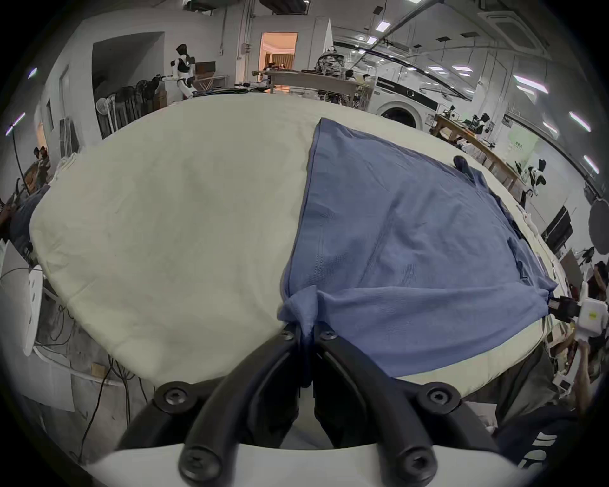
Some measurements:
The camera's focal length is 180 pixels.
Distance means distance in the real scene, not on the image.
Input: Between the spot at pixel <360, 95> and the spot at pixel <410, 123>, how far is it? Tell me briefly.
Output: Roughly 507 mm.
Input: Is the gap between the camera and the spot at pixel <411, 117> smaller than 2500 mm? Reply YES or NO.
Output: YES.
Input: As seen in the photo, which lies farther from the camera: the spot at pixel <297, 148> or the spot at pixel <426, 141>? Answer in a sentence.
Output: The farther one is the spot at pixel <426, 141>.
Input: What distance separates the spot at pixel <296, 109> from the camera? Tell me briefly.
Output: Roughly 453 mm from the viewpoint.
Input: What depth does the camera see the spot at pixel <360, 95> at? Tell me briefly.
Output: Estimated at 1204 mm.
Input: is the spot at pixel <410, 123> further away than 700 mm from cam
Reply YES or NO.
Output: YES.
